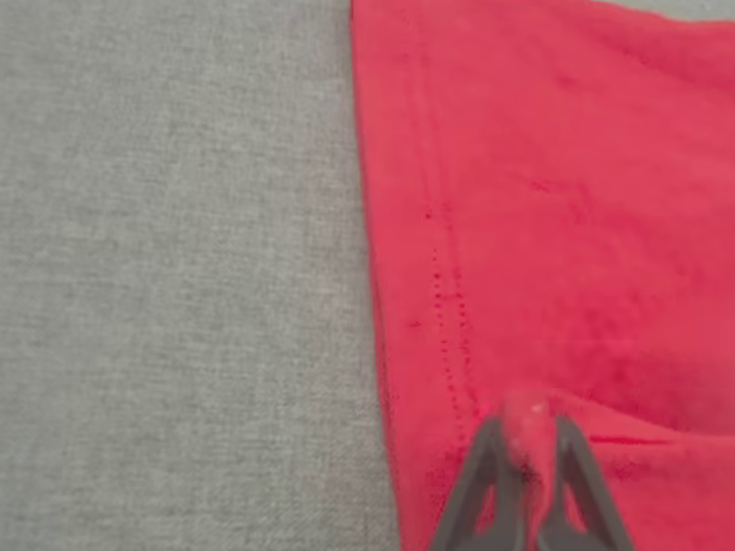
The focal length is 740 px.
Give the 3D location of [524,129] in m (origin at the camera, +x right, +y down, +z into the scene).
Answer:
(0.040, -0.037, 0.188)

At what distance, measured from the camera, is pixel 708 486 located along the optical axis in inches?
5.12

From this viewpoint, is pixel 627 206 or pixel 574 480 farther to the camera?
pixel 627 206

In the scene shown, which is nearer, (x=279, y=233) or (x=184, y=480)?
(x=184, y=480)

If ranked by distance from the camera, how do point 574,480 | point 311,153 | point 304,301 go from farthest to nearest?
1. point 311,153
2. point 304,301
3. point 574,480

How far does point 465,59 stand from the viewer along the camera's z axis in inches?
7.90

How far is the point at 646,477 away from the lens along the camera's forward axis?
0.429 feet

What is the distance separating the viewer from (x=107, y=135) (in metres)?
0.181

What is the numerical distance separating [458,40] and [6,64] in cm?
10.5

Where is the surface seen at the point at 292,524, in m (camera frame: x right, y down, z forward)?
(-0.013, 0.043, 0.130)

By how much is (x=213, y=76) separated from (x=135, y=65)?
0.68 inches

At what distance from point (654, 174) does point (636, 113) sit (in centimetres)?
2.4

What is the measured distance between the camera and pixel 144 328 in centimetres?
15.1

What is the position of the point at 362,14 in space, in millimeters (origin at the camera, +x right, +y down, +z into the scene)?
(0, -67, 205)

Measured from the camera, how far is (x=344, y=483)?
0.135m

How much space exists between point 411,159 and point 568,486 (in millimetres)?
107

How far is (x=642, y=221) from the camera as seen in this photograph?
0.565 ft

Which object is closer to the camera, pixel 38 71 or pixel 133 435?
pixel 133 435

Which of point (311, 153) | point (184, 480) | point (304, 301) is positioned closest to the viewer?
point (184, 480)

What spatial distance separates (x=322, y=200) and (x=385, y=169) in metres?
0.016

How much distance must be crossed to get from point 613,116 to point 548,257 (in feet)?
0.182

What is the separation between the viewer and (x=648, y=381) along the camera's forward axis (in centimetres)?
14.7

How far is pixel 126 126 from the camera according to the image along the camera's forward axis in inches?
7.21
